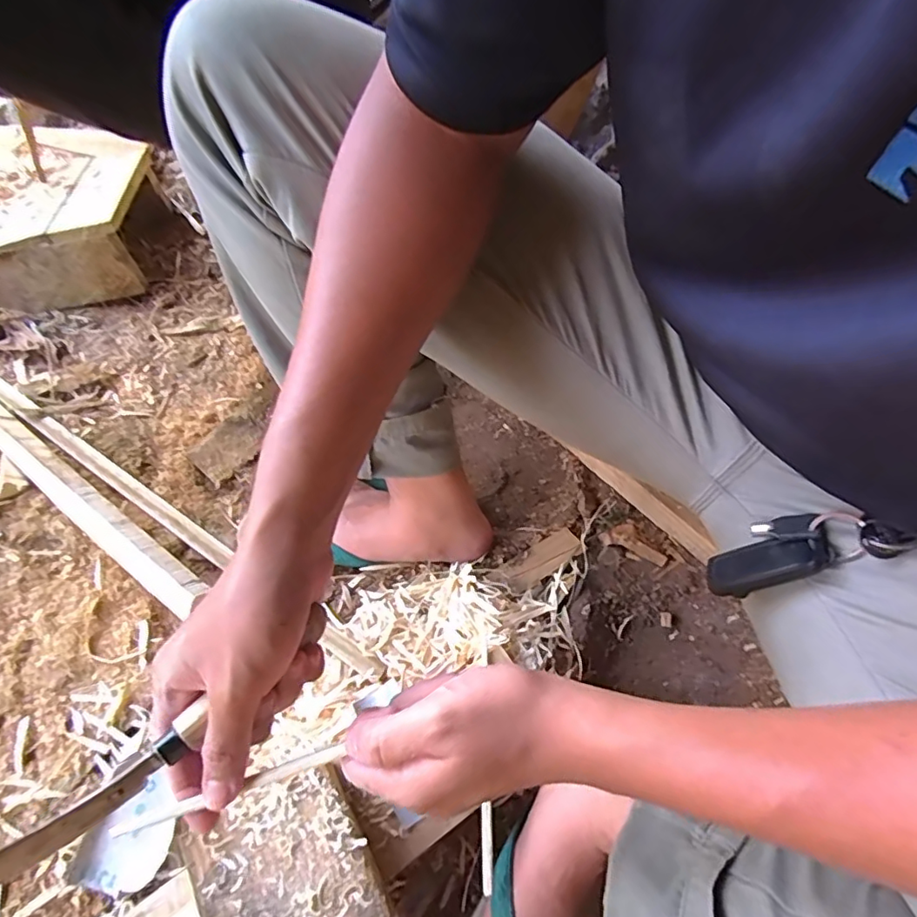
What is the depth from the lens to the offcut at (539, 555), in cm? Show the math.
Edge pixels: (508, 584), (576, 536)
Real size across the view ≈ 9.0 cm
Apparent size = √((576 - 508)² + (584 - 536)²) = 83 px
Focal length ≈ 540 px
Depth = focal length · real size / apparent size = 540 · 9.0 / 83 = 58.6 cm
